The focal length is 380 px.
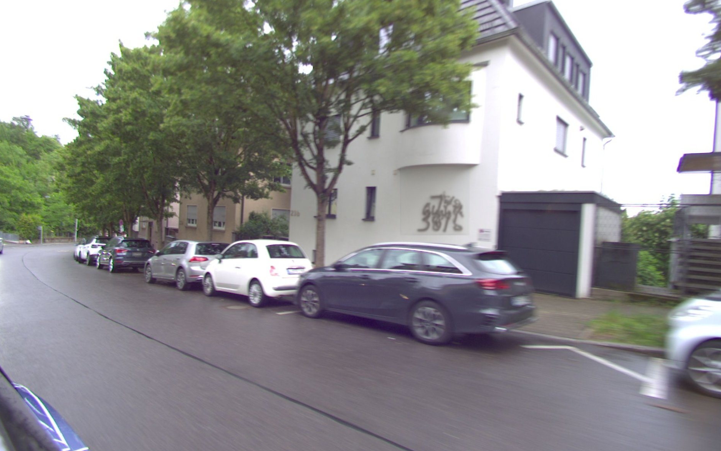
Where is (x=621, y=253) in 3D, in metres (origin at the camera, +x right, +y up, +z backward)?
(6.38, -0.67, -9.51)

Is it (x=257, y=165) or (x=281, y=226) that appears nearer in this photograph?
(x=257, y=165)

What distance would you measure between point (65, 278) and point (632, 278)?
17.9m

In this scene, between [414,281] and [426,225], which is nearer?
[414,281]

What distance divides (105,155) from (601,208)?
20.2 meters

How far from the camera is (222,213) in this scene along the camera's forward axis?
77.4 feet

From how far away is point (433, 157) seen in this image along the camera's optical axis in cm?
1187

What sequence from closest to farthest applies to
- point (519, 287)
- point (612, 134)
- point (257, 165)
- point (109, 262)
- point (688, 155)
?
point (519, 287) < point (688, 155) < point (257, 165) < point (109, 262) < point (612, 134)

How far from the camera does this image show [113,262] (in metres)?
16.0

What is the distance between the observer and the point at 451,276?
17.9 ft

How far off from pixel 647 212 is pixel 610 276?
48.9ft

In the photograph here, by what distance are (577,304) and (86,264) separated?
2245 centimetres

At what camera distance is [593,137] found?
19159 mm

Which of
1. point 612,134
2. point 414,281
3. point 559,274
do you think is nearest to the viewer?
point 414,281

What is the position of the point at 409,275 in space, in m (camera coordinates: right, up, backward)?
(0.75, -0.74, -5.87)

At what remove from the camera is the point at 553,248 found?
34.0 ft

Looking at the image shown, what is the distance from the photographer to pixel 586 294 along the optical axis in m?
9.72

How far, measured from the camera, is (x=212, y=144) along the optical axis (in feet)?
43.8

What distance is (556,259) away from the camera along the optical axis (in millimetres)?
10297

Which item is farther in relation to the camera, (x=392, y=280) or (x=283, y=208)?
(x=283, y=208)

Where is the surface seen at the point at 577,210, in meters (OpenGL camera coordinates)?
(5.57, 0.38, -9.98)

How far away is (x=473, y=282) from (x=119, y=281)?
12.9m

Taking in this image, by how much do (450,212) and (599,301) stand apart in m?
4.70
